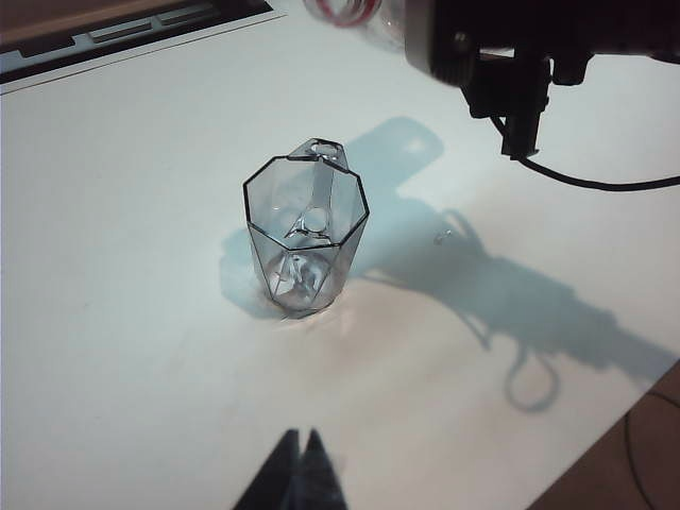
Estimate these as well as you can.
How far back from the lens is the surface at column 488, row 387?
36.1 cm
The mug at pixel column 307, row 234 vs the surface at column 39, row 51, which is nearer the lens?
the mug at pixel column 307, row 234
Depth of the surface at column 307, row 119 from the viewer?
49.5 cm
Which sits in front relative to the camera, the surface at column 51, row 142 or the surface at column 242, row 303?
the surface at column 242, row 303
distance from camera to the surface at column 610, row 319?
40.7 cm
